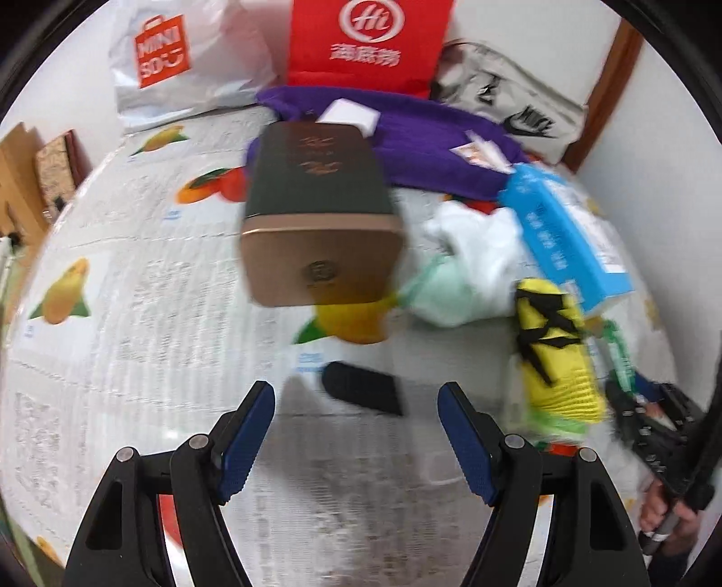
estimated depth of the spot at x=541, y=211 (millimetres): 200
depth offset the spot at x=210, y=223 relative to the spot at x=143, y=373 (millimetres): 59
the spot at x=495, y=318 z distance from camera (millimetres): 179
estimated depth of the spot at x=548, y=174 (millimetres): 211
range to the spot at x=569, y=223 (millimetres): 174
